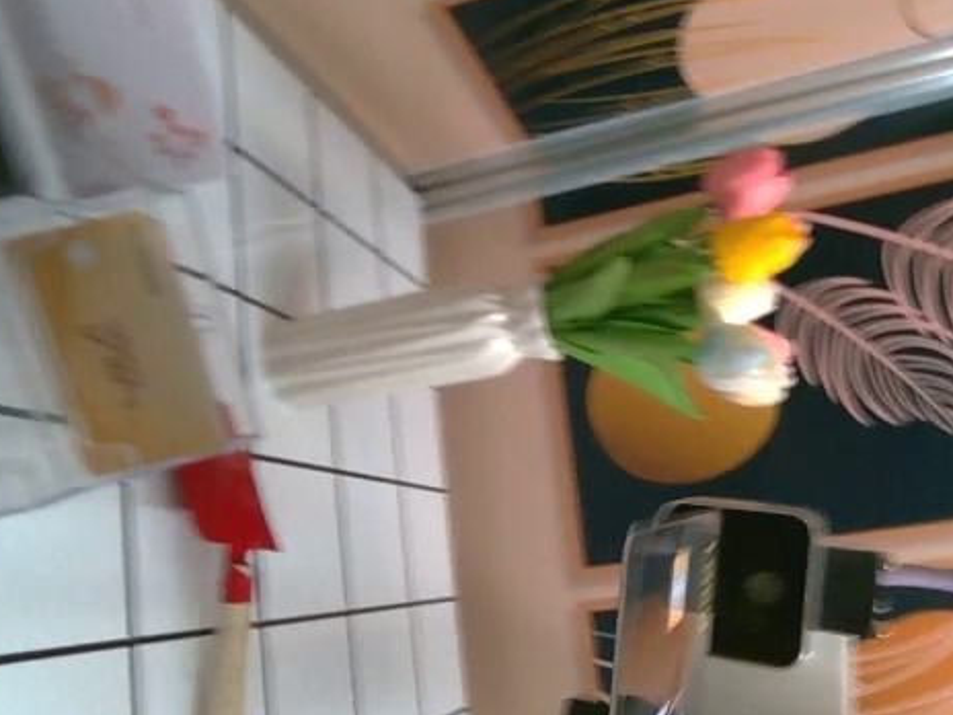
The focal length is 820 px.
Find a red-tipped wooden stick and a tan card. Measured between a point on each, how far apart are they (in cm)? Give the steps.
Red-tipped wooden stick: at (229, 537), depth ~ 41.1 cm
Tan card: at (120, 337), depth ~ 30.0 cm
Gap in the image plane ~ 8.2 cm
Depth gap = 41.1 - 30.0 = 11.1 cm
Total distance = sqrt(gap in the image plane**2 + depth gap**2) = sqrt(8.2**2 + 11.1**2) = 13.8 cm
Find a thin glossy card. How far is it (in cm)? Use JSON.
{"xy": [647, 687], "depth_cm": 11.4}
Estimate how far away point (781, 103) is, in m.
0.77
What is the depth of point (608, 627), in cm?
77.7
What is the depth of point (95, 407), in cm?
30.3
